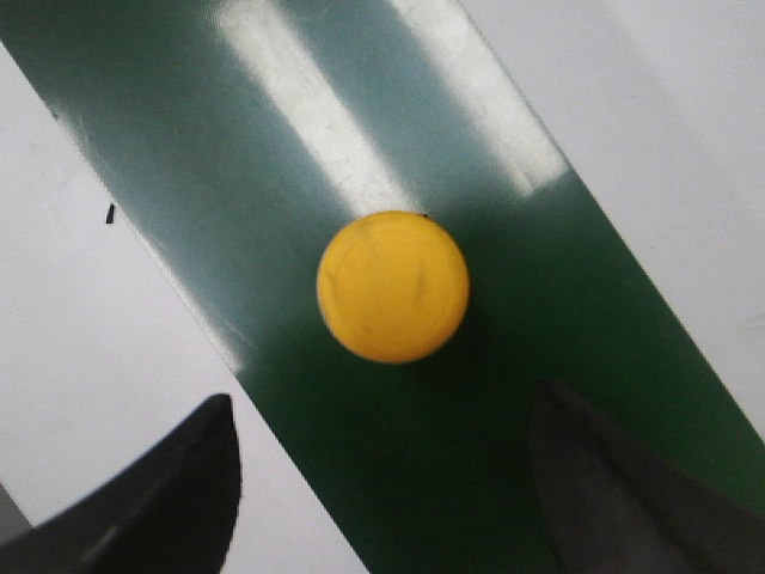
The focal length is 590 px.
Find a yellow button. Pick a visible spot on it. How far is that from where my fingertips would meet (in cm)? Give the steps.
Where the fingertips would meet: pixel (393, 434), depth ≈ 11.7 cm
Yellow button: pixel (391, 281), depth ≈ 13.0 cm
Forward = object depth − fingertip depth = 13.0 − 11.7 = 1.3 cm
Right of the fingertips ≈ 0.0 cm
Down from the fingertips ≈ -3.0 cm
Straight-line distance = √(forward² + right² + down²) = √(1.3² + 0.0² + (-3.0)²) = 3.3 cm
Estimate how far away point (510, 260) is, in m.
0.217
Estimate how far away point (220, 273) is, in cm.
22.2
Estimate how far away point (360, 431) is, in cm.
22.3
